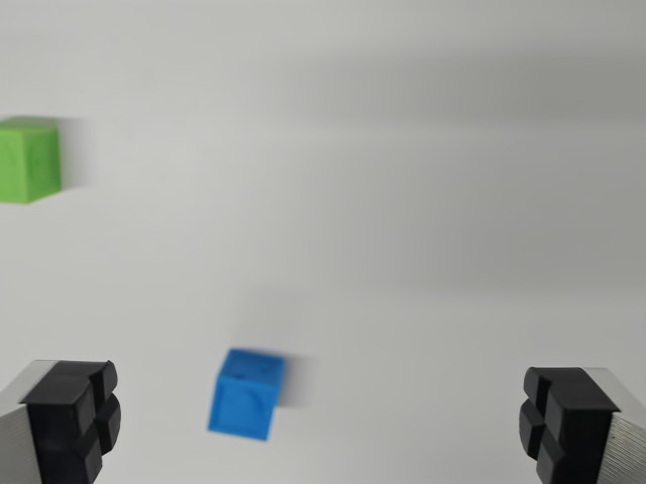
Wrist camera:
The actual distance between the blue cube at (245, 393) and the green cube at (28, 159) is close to 25.2cm.
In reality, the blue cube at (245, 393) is 5.4cm wide.
